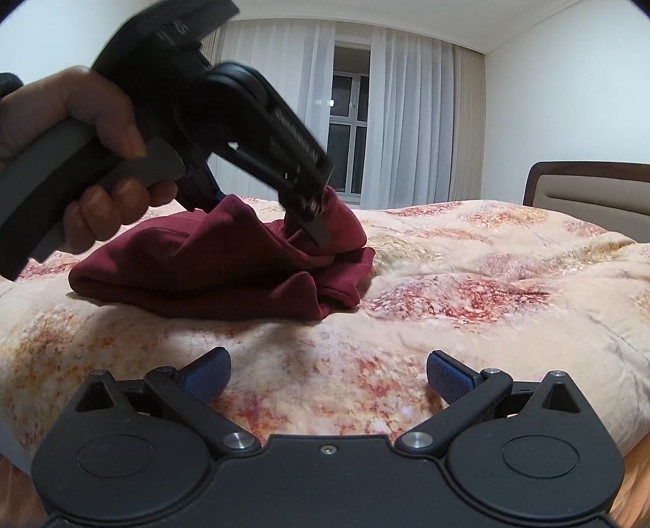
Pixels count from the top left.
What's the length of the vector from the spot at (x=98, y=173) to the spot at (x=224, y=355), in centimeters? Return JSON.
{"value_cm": 11.3}
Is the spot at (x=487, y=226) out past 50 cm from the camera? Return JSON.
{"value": true}
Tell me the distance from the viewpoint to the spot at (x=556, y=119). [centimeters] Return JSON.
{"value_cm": 141.9}
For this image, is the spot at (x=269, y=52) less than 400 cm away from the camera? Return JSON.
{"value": true}
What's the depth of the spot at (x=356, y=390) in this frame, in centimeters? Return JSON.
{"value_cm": 13.8}
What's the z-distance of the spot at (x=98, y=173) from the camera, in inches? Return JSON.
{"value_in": 4.5}
